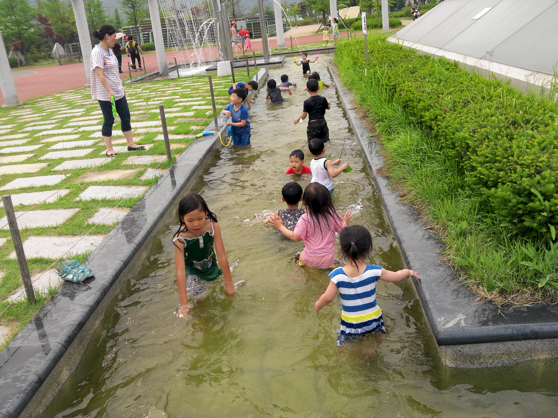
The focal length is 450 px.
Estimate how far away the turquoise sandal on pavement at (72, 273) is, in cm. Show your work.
Edge pixels: (55, 268), (86, 278)
Actual size ≈ 28.9 cm
Size in pixels = sqrt((86 - 55)^2 + (278 - 268)^2) = 33 px
Distance = focal length * actual size / size in pixels = 450 * 28.9 / 33 = 394.1 cm
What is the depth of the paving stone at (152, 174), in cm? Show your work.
Edge pixels: (139, 176), (162, 173)
Actual size ≈ 34.7 cm
Size in pixels = sqrt((162 - 139)^2 + (176 - 173)^2) = 23 px
Distance = focal length * actual size / size in pixels = 450 * 34.7 / 23 = 678.9 cm
